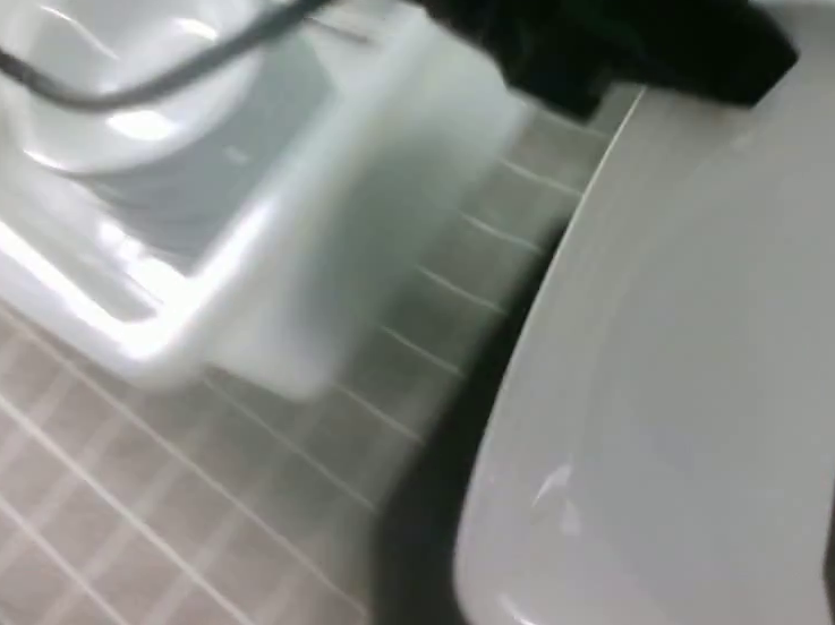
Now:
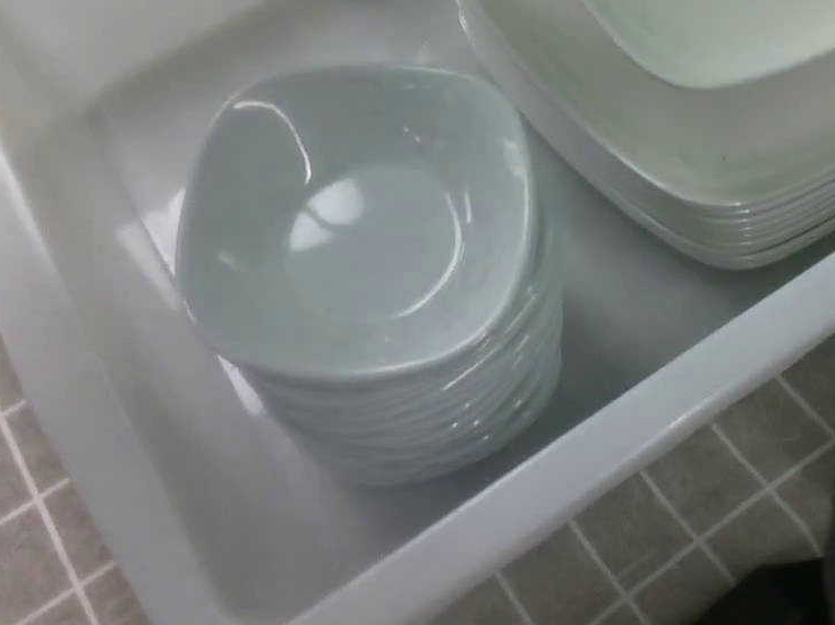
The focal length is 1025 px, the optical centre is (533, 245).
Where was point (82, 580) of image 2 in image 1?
[64, 458]
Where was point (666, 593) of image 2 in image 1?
[505, 284]
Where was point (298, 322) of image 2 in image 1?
[124, 140]
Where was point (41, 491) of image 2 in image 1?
[14, 414]
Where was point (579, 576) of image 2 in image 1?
[438, 300]
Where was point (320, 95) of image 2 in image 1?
out of view
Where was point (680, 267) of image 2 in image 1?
hidden
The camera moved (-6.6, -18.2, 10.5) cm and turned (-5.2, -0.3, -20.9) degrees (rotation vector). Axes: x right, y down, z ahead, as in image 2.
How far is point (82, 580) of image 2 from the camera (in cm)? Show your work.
In image 1: (64, 458)
Lens distortion: small
Corrected for the turn = (64, 458) rotated by (5.2, 0.3, 20.9) degrees = (46, 187)
Disparity in y = 187 - 580 = -393 px
Pixels from centre = 187 - 245 = -58 px
Depth = (focal length × move down - pixels from centre × move ahead) / disparity = (1025 × (-18.2) - (-58) × 10.5) / (-393) = (-18655 - (-609)) / (-393) = -18046 / (-393) = 45.9 cm
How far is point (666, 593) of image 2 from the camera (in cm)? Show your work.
In image 1: (505, 284)
Lens distortion: small
Corrected for the turn = (505, 284) rotated by (5.2, 0.3, 20.9) degrees = (515, 181)
Disparity in y = 181 - 593 = -412 px
Pixels from centre = 181 - 245 = -64 px
Depth = (focal length × move down - pixels from centre × move ahead) / disparity = (1025 × (-18.2) - (-64) × 10.5) / (-412) = (-18655 - (-672)) / (-412) = -17983 / (-412) = 43.6 cm
